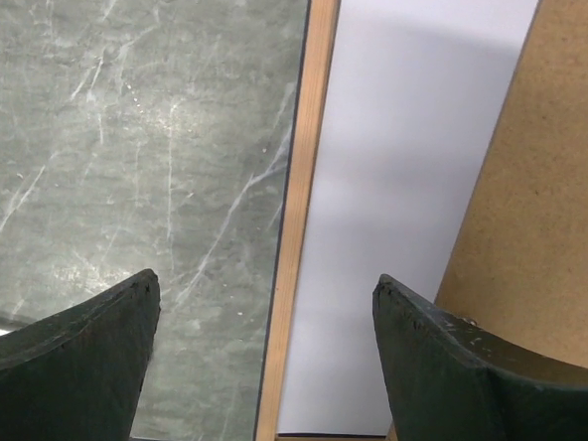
Prompt: Need the closer of pixel (51, 399) and pixel (95, 44) to the camera.
Options: pixel (95, 44) | pixel (51, 399)
Response: pixel (51, 399)

Prompt: Less than 45 centimetres from the camera: is that where pixel (237, 277) is?
Options: Yes | No
Response: Yes

Prompt: What depth would a depth sensor at the camera report for pixel (507, 34)?
Options: 16.7 centimetres | 32.6 centimetres | 8.5 centimetres
Response: 32.6 centimetres

Prompt: At what distance from the camera does pixel (158, 352) appear?
Options: 16.2 centimetres | 66.1 centimetres | 8.0 centimetres | 32.7 centimetres
Response: 32.7 centimetres

Prompt: Give me the depth of pixel (259, 364).
Options: 8.4 centimetres | 34.2 centimetres | 13.4 centimetres | 21.4 centimetres
Response: 34.2 centimetres

Prompt: Pixel (158, 352) is how far from pixel (259, 364)?
Options: 2.1 centimetres | 8.0 centimetres | 4.1 centimetres
Response: 8.0 centimetres

Prompt: How far off is pixel (471, 122) from whoever took this picture?
Options: 33.4 centimetres | 23.7 centimetres
Response: 33.4 centimetres

